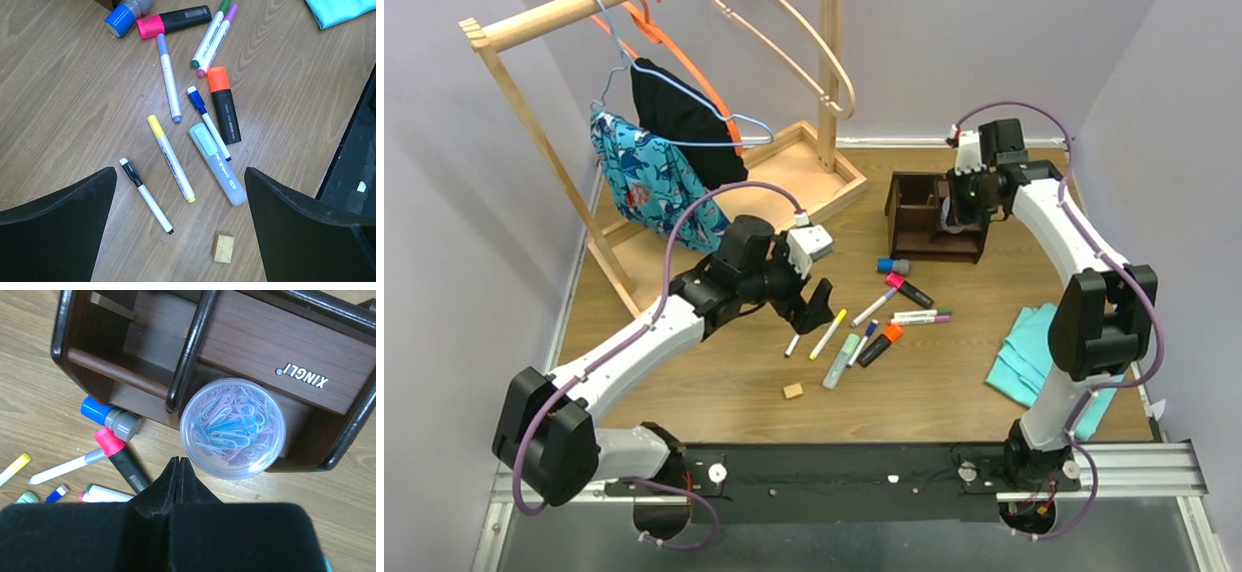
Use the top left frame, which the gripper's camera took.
Q: Edge to edge, how wide is the tan eraser near (224, 247)?
A: 2.5 cm
Q: Can you measure the blue-capped marker near (209, 124) to the purple pen near (168, 77)?
A: 8.3 cm
Q: Looking at this photo, what's the depth of the pale highlighter near (218, 164)?
A: 29.7 cm
